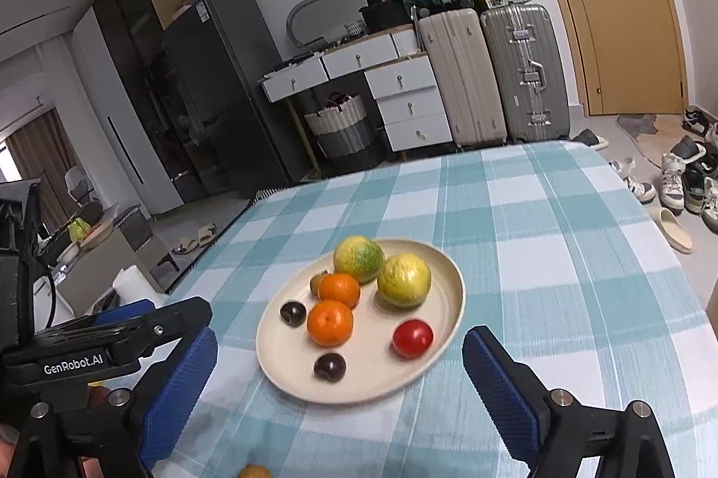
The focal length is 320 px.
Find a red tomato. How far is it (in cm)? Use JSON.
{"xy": [413, 336], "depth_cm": 23.2}
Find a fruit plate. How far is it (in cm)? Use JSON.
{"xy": [288, 353], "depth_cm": 29.5}
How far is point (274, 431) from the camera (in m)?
0.231
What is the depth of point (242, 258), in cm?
51.6
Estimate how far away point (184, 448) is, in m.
0.235
